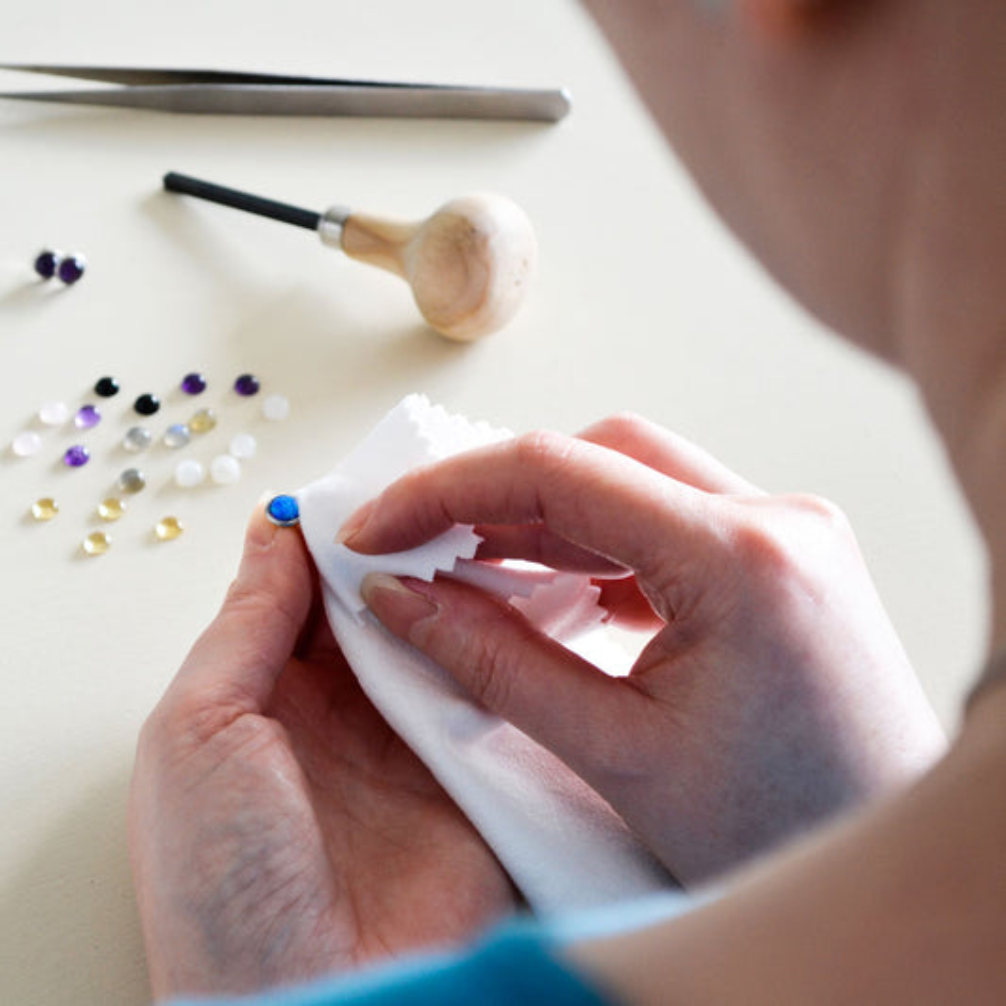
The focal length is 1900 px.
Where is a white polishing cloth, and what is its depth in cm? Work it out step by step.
Position in the image: (442, 712)
Endpoints: (359, 448), (589, 905)
Size in the image = sqrt((589 - 359)^2 + (905 - 448)^2) = 512 px
True size: about 12.3 cm
Depth = focal length * true size / size in the image = 1900 * 12.3 / 512 = 45.6 cm
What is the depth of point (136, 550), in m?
0.518
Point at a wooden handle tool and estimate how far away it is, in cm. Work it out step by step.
Position in the image: (425, 251)
Endpoints: (165, 180), (527, 282)
Size in the image = sqrt((527 - 165)^2 + (282 - 180)^2) = 376 px
True size: about 11.1 cm
Depth = focal length * true size / size in the image = 1900 * 11.1 / 376 = 56.1 cm
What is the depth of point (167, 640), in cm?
50.0
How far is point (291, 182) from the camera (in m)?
0.623
